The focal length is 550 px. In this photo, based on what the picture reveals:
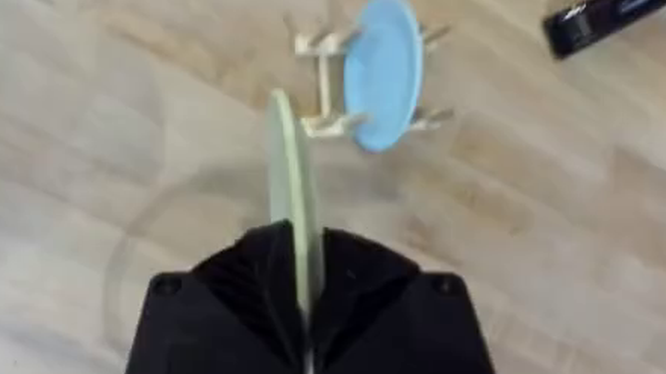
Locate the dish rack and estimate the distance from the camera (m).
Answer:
[332, 81], 0.480 m

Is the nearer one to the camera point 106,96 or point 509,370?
point 106,96

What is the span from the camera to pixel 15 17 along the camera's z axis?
412mm

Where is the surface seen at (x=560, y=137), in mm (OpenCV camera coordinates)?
(220, -48, 552)

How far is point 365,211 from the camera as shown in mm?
496

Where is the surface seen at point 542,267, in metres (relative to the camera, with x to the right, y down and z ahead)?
(0.203, 0.079, 0.550)

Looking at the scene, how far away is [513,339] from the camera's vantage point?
54.2cm

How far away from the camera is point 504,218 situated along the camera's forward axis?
537 millimetres

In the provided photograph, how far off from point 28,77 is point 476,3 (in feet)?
1.28

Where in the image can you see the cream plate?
(291, 185)

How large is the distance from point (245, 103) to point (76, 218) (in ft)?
0.54

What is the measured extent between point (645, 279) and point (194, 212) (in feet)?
1.51

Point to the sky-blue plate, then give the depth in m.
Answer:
[386,71], 0.420 m

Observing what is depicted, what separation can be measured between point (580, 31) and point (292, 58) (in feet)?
0.89

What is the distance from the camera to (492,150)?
0.53 m

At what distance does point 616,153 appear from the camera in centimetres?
57.2

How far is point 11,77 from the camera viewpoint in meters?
0.41

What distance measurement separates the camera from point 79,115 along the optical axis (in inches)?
16.80

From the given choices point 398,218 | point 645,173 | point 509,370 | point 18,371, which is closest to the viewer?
point 18,371

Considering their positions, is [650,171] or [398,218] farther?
[650,171]
